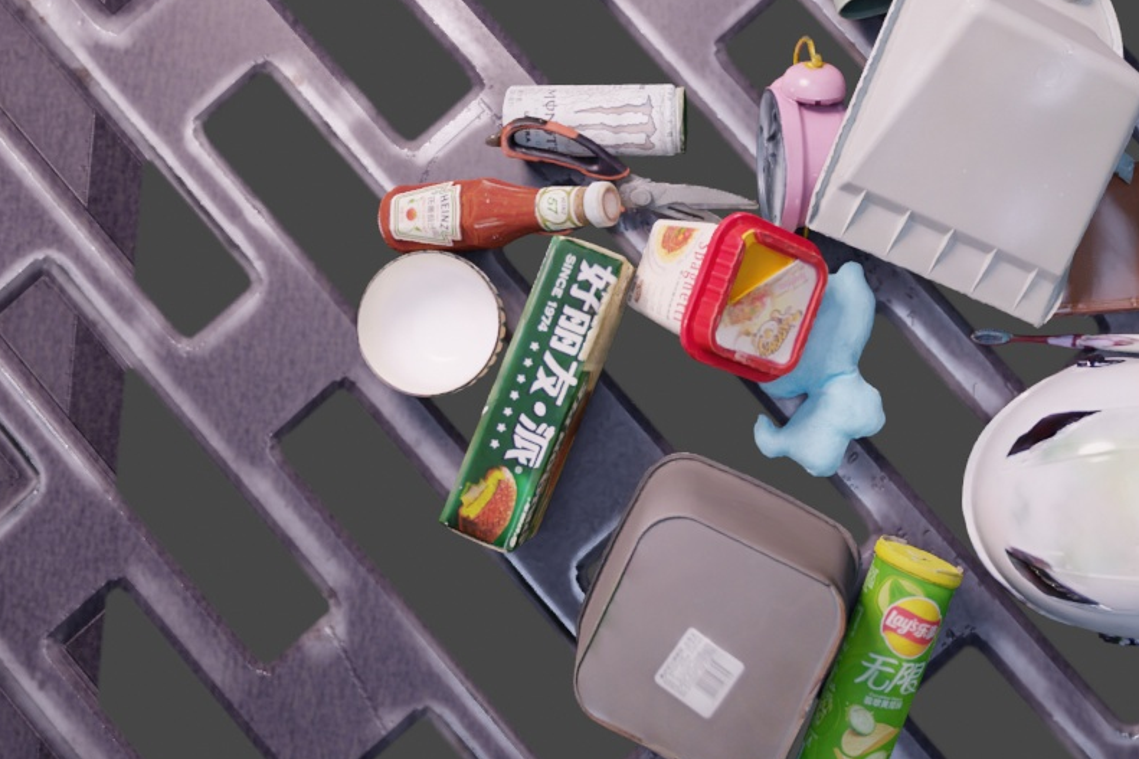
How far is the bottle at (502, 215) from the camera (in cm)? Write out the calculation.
Endpoints: (376, 215), (626, 209)
Actual size ≈ 19.7 cm
Size in the image = √((626 - 376)² + (215 - 209)²) = 250 px
Focal length ≈ 1320 px
Depth = focal length · actual size / size in the image = 1320 · 19.7 / 250 = 104.0 cm
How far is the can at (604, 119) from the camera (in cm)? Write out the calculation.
Endpoints: (501, 121), (684, 119)
Actual size ≈ 15.0 cm
Size in the image = √((684 - 501)² + (121 - 119)²) = 183 px
Depth = focal length · actual size / size in the image = 1320 · 15.0 / 183 = 108.2 cm
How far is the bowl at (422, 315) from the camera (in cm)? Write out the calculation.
Endpoints: (356, 325), (506, 326)
Actual size ≈ 12.2 cm
Size in the image = √((506 - 356)² + (326 - 325)²) = 150 px
Depth = focal length · actual size / size in the image = 1320 · 12.2 / 150 = 107.4 cm
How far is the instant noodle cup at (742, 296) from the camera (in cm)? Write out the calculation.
Endpoints: (642, 253), (817, 315)
Actual size ≈ 14.4 cm
Size in the image = √((817 - 642)² + (315 - 253)²) = 186 px
Depth = focal length · actual size / size in the image = 1320 · 14.4 / 186 = 102.2 cm
